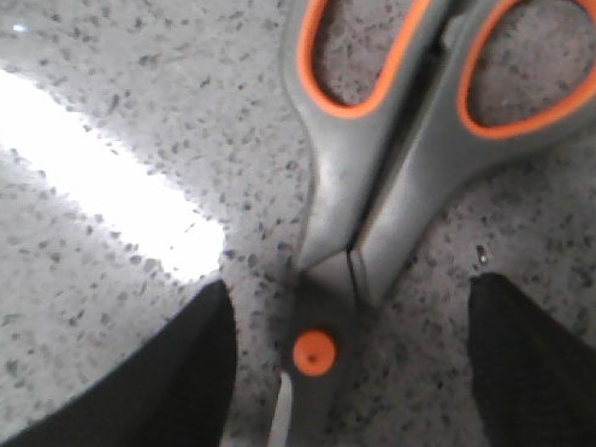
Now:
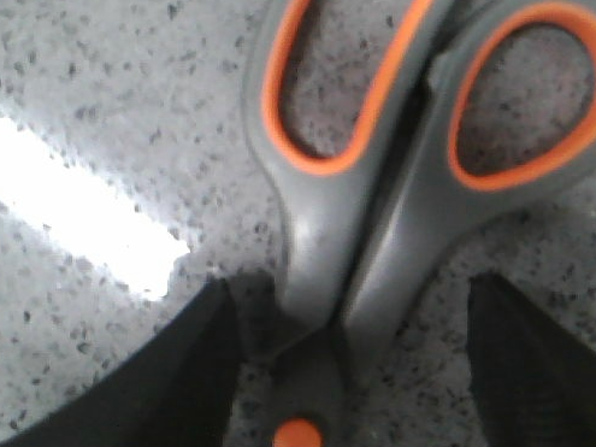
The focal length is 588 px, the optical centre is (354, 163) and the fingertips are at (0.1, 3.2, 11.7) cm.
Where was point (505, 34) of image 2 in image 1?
[515, 0]
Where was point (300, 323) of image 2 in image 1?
[321, 245]
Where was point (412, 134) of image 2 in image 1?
[428, 87]
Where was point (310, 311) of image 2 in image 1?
[330, 235]
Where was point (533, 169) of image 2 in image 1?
[537, 121]
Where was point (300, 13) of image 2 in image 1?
out of view
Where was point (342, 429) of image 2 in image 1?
[354, 345]
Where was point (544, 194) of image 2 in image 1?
[546, 145]
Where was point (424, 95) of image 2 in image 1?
[440, 53]
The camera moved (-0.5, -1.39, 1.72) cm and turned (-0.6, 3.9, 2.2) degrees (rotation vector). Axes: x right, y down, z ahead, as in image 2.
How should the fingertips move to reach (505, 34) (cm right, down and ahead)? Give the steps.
Match in image 1: (515, 0)
Lens distortion: small
Without the rotation = (515, 0) rotated by (0.6, -3.9, -2.2) degrees = (467, -9)
Shift in y = -9 − 34 = -43 px
Pixels from centre = -9 − 163 = -172 px
Depth = (focal length × move down − pixels from centre × move ahead) / shift = (588 × (-1.39) − (-172) × 1.72) / (-43) = (-817.32 − (-295.84)) / (-43) = -521.48 / (-43) = 12.1 cm
Right of the camera = (x − centre x) × depth / focal length = (505 − 354) × 12.1 / 588 = 3.1 cm
Down from the camera = (y − centre y) × depth / focal length = (34 − 163) × 12.1 / 588 = -2.7 cm
From the fingertips = (right, down, depth) − fingertips = (3.1, -2.7, 12.1) − (0.1, 3.2, 11.7) = (3.0, -5.9, 0.4) cm
Between the fingers? no
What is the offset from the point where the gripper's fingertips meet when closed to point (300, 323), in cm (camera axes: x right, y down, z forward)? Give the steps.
Match in image 1: (321, 245)
Lens distortion: small
Without the rotation = (321, 245) rotated by (0.6, -3.9, -2.2) degrees = (284, 241)
Shift in y = 241 − 323 = -82 px
Pixels from centre = 241 − 163 = 78 px
Depth = (focal length × move down − pixels from centre × move ahead) / shift = (588 × (-1.39) − 78 × 1.72) / (-82) = (-817.32 − 134.16) / (-82) = -951.48 / (-82) = 11.6 cm
Right of the camera = (x − centre x) × depth / focal length = (300 − 354) × 11.6 / 588 = -1.1 cm
Down from the camera = (y − centre y) × depth / focal length = (323 − 163) × 11.6 / 588 = 3.2 cm
From the fingertips = (right, down, depth) − fingertips = (-1.1, 3.2, 11.6) − (0.1, 3.2, 11.7) = (-1.2, 0.0, -0.1) cm
Between the fingers? yes
